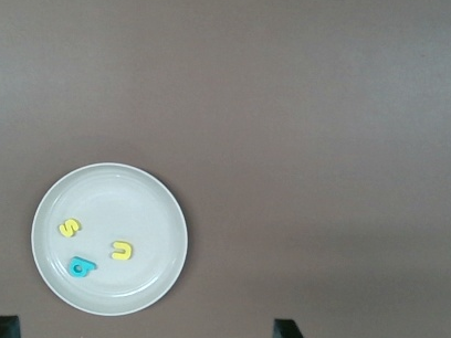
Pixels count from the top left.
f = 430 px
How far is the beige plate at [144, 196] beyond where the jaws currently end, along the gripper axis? 392 millimetres.
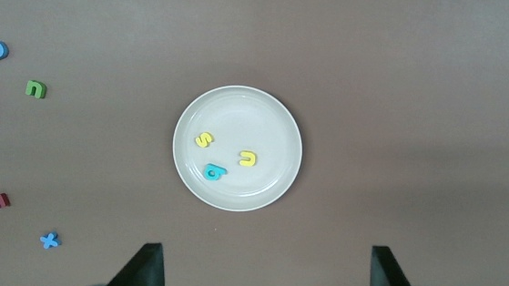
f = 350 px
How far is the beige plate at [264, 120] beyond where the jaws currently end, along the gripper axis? 394 millimetres.
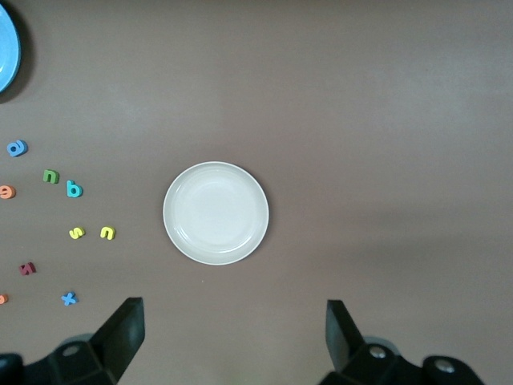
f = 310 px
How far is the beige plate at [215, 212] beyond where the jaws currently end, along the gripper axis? 438 millimetres.
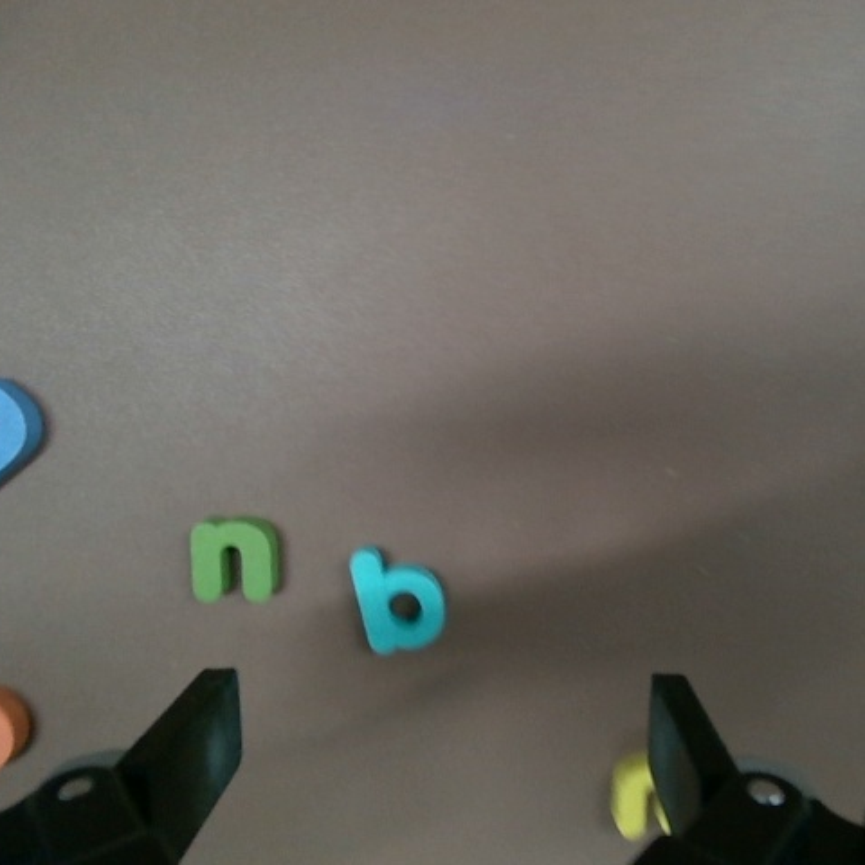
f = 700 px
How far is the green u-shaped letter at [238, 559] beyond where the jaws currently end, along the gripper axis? 50 millimetres.
